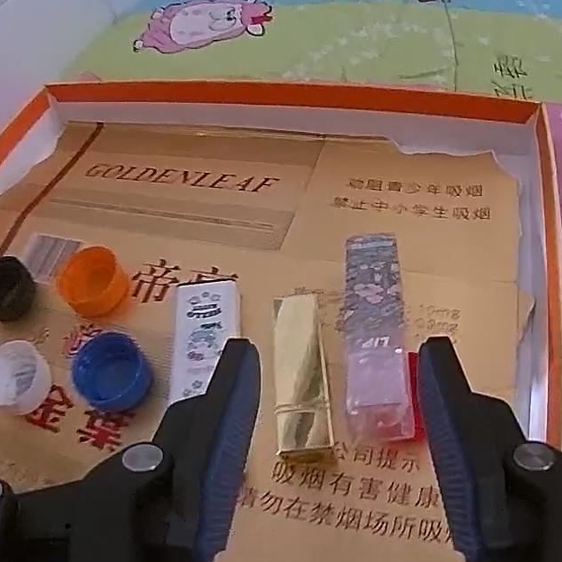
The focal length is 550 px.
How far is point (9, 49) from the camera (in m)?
0.350
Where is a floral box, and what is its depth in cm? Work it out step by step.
Pixel: (374, 330)
Edges: (343, 340), (405, 335)
Apparent size = sqrt((405 - 343)^2 + (340 - 335)^2) = 62 px
Actual size ≈ 2.0 cm
Depth = focal length * actual size / apparent size = 550 * 2.0 / 62 = 17.7 cm
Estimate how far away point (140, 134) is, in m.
0.311
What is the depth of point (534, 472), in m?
0.073
